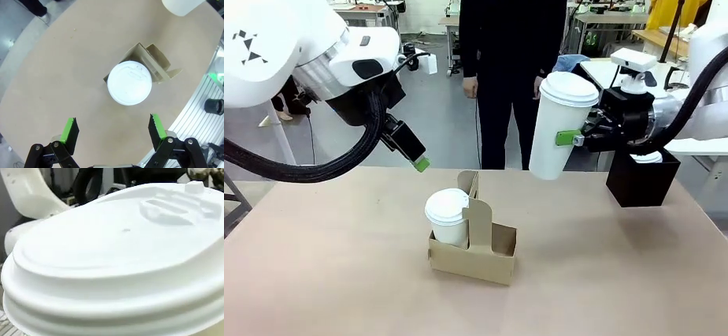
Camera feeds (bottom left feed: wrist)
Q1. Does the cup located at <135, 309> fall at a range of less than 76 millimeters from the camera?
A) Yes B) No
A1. A

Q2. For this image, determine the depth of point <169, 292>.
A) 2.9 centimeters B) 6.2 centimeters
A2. B

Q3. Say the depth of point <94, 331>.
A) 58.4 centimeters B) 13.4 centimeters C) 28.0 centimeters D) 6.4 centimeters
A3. D

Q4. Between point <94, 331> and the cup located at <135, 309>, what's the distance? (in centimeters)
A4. 1.1 centimeters

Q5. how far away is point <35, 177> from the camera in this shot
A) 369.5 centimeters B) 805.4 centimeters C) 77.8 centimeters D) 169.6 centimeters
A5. C

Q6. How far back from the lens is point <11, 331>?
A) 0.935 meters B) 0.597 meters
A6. A

